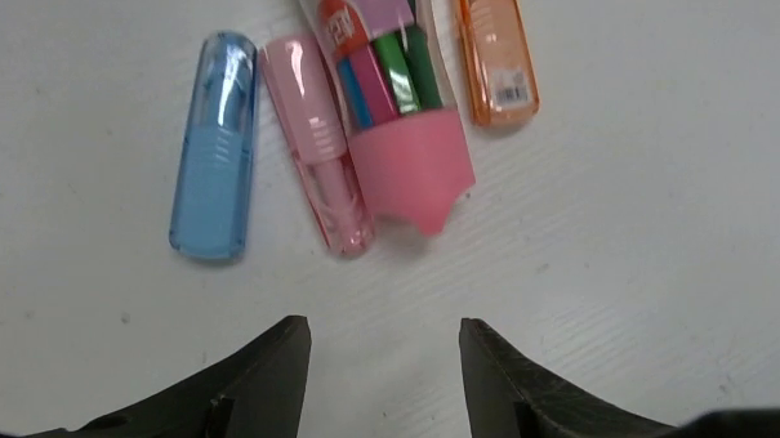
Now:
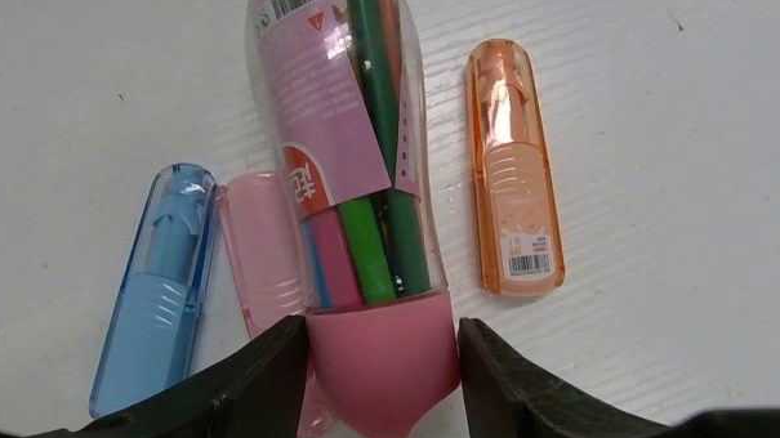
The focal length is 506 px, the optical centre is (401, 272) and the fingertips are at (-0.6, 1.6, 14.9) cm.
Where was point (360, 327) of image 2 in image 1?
[400, 133]
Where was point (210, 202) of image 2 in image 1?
[254, 62]
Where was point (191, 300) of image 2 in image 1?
[246, 146]
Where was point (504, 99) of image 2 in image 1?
out of view
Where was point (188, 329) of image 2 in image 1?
[245, 171]
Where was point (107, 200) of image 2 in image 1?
[158, 71]
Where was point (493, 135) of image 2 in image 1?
out of view
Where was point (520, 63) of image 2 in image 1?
out of view
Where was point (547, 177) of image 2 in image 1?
[519, 25]
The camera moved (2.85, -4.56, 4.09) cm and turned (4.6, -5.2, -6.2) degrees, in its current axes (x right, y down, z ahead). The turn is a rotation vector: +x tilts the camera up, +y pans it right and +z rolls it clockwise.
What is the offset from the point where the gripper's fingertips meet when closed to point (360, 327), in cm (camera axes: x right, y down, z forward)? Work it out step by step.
Match in image 1: (400, 133)
Lens distortion: small
Without the rotation = (400, 133) rotated by (-4.6, 5.2, 6.2) degrees = (458, 178)
Disparity in y = 178 - 327 = -149 px
Pixels from centre = 178 - 272 = -94 px
Depth = (focal length × move down - pixels from centre × move ahead) / disparity = (506 × (-4.56) - (-94) × 4.09) / (-149) = (-2307.36 - (-384.46)) / (-149) = -1922.9 / (-149) = 12.9 cm
Right of the camera = (x - centre x) × depth / focal length = (360 - 401) × 12.9 / 506 = -1.0 cm
Down from the camera = (y - centre y) × depth / focal length = (327 - 272) × 12.9 / 506 = 1.4 cm
Offset = (right, down, depth) - fingertips = (-1.0, 1.4, 12.9) - (-0.6, 1.6, 14.9) = (-0.4, -0.2, -2.0) cm
Is that point where the fingertips would close? maybe
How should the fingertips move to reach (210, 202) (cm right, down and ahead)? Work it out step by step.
Match in image 1: (254, 62)
Lens distortion: small
Without the rotation = (254, 62) rotated by (-4.6, 5.2, 6.2) degrees = (326, 100)
Disparity in x = 326 - 210 = 116 px
Pixels from centre = 326 - 401 = -75 px
Depth = (focal length × move right - pixels from centre × move ahead) / disparity = (506 × 2.85 - (-75) × 4.09) / 116 = (1442.1 - (-306.75)) / 116 = 1748.85 / 116 = 15.1 cm
Right of the camera = (x - centre x) × depth / focal length = (210 - 401) × 15.1 / 506 = -5.7 cm
Down from the camera = (y - centre y) × depth / focal length = (202 - 272) × 15.1 / 506 = -2.1 cm
Offset = (right, down, depth) - fingertips = (-5.7, -2.1, 15.1) - (-0.6, 1.6, 14.9) = (-5.1, -3.7, 0.2) cm
Is that point where the fingertips would close? no
